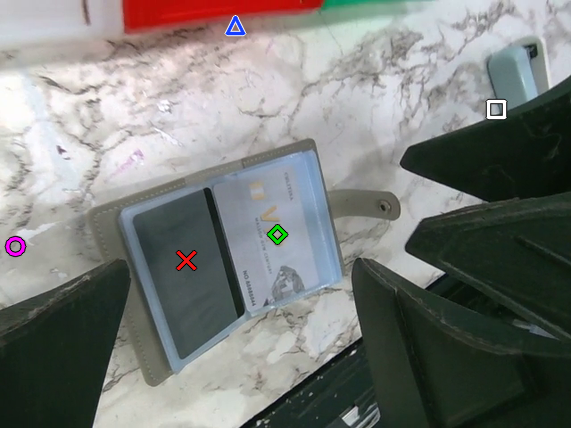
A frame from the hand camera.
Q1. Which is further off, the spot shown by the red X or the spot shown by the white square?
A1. the spot shown by the white square

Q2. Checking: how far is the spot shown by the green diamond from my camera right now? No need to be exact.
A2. 25 centimeters

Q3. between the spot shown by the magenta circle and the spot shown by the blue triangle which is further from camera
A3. the spot shown by the blue triangle

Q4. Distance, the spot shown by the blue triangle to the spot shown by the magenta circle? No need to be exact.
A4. 18 centimeters

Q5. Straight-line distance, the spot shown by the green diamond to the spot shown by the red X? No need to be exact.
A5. 7 centimeters

